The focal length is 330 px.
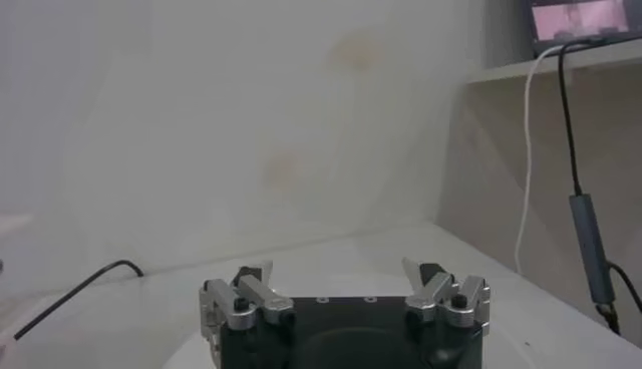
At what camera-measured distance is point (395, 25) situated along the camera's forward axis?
1.882ft

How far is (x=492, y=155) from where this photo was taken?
26.14 inches

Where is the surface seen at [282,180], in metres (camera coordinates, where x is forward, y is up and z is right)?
(0.582, 0.017, -0.072)

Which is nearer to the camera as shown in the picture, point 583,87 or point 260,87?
point 260,87

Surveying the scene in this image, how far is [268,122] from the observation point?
1.832ft

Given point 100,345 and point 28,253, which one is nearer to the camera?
point 100,345

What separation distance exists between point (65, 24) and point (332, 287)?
53.8 cm

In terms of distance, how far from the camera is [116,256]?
0.546 metres

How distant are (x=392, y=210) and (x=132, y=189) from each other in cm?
45.7

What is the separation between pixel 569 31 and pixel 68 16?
79.3 cm

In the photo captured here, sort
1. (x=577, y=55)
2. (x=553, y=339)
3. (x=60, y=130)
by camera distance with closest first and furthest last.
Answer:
(x=553, y=339)
(x=577, y=55)
(x=60, y=130)

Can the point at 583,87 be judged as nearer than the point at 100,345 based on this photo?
No

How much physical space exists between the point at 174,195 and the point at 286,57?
29.4 cm

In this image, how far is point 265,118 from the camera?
0.556m

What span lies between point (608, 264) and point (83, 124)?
0.735 meters

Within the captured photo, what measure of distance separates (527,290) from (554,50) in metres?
0.317

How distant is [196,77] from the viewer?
0.522 meters

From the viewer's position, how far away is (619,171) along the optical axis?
701 millimetres

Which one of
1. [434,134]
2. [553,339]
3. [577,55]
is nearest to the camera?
[553,339]

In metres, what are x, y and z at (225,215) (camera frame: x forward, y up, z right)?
(0.572, -0.042, -0.170)

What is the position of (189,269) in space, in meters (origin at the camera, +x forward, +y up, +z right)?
(0.562, -0.134, -0.230)

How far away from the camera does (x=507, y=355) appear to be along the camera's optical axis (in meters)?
0.302

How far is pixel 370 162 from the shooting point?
0.612 m
